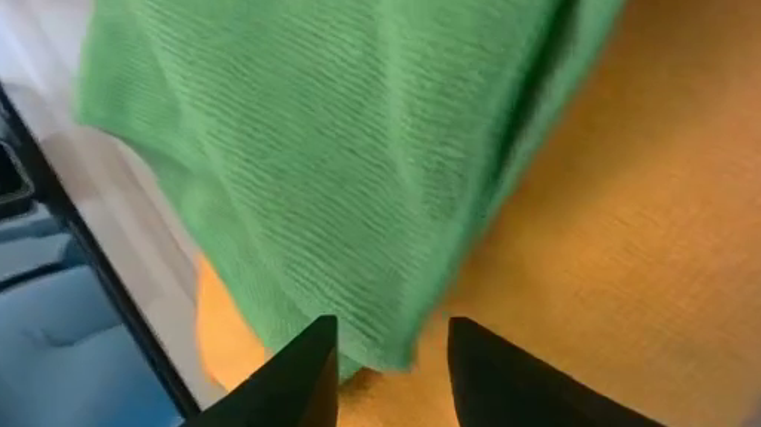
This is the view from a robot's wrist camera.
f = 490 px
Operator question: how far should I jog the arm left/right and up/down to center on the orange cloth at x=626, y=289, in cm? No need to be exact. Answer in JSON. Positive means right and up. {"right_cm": 4, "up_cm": 2}
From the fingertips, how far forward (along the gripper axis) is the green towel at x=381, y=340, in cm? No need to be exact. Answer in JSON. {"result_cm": 1}
